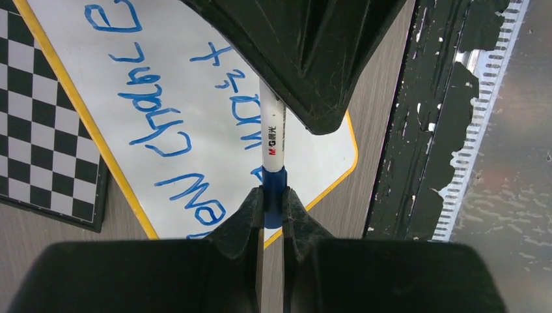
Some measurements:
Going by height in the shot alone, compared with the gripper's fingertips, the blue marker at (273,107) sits higher.
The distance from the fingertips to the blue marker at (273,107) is 2.2 inches.
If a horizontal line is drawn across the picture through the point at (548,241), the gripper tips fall above it.
